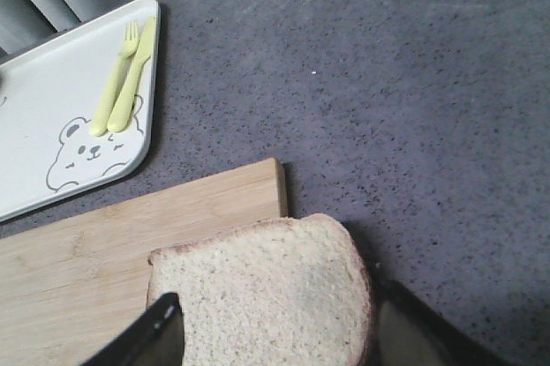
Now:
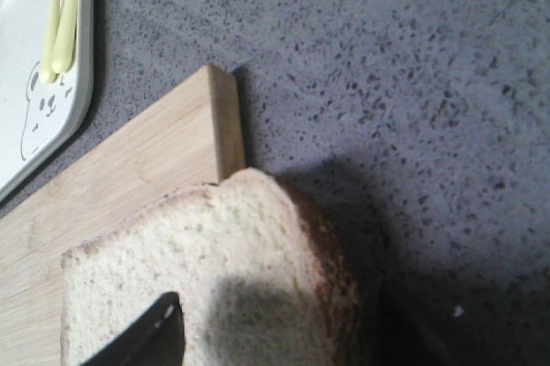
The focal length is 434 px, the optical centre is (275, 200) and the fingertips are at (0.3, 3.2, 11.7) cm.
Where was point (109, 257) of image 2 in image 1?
[202, 254]
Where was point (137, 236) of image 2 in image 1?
[230, 242]
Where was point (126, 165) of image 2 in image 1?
[197, 204]
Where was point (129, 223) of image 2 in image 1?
[224, 235]
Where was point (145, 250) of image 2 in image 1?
[237, 250]
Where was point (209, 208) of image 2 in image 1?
[290, 230]
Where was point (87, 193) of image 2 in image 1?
[153, 218]
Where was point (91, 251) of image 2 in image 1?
[182, 251]
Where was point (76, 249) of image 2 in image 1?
[166, 249]
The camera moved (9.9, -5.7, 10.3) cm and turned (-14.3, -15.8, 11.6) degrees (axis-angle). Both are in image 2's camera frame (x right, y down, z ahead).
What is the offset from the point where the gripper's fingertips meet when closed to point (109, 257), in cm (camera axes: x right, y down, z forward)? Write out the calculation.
In image 1: (202, 254)
Lens distortion: small
Without the rotation = (202, 254) rotated by (14.3, 15.8, -11.6) degrees = (324, 146)
Disparity in x = 324 − 109 = 215 px
Pixels from centre = 324 − 275 = 49 px
Depth = (focal length × move right − pixels from centre × move ahead) / disparity = (434 × 9.9 − 49 × 10.3) / 215 = (4296.6 − 504.7) / 215 = 3791.9 / 215 = 17.6 cm
Right of the camera = (x − centre x) × depth / focal length = (109 − 275) × 17.6 / 434 = -6.7 cm
Down from the camera = (y − centre y) × depth / focal length = (257 − 200) × 17.6 / 434 = 2.3 cm
Offset = (right, down, depth) − fingertips = (-6.7, 2.3, 17.6) − (0.3, 3.2, 11.7) = (-7.0, -0.9, 5.9) cm
Between the fingers? no
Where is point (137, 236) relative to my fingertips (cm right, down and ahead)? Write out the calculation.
In image 1: (230, 242)
Lens distortion: small
Without the rotation = (230, 242) rotated by (14.3, 15.8, -11.6) degrees = (349, 129)
Disparity in x = 349 − 137 = 212 px
Pixels from centre = 349 − 275 = 74 px
Depth = (focal length × move right − pixels from centre × move ahead) / disparity = (434 × 9.9 − 74 × 10.3) / 212 = (4296.6 − 762.2) / 212 = 3534.4 / 212 = 16.7 cm
Right of the camera = (x − centre x) × depth / focal length = (137 − 275) × 16.7 / 434 = -5.3 cm
Down from the camera = (y − centre y) × depth / focal length = (236 − 200) × 16.7 / 434 = 1.4 cm
Offset = (right, down, depth) − fingertips = (-5.3, 1.4, 16.7) − (0.3, 3.2, 11.7) = (-5.6, -1.8, 5.0) cm
Between the fingers? no
